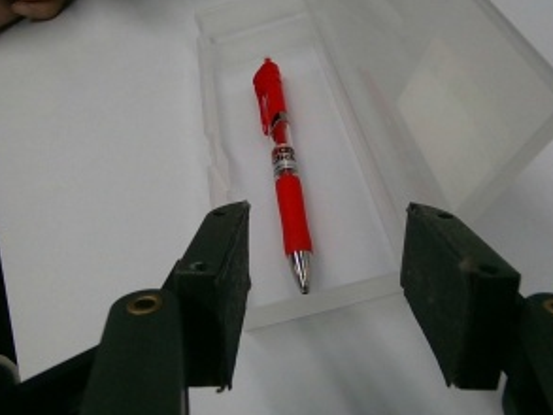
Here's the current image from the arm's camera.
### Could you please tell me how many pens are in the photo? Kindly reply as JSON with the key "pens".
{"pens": 1}

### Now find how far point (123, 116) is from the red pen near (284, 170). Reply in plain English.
The distance from the red pen near (284, 170) to point (123, 116) is 4.9 inches.

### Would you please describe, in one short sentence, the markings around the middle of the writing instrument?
There are dark markings on a pale, silvery band around its middle.

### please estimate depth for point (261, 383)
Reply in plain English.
The camera is separated from point (261, 383) by 5.9 inches.

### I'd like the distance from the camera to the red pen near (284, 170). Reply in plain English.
In this image, the depth of the red pen near (284, 170) is roughly 7.5 inches.

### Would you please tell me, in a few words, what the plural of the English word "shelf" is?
Shelves

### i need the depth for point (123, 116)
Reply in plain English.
In this image, the depth of point (123, 116) is roughly 10.1 inches.

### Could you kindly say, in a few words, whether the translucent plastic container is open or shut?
It is open.

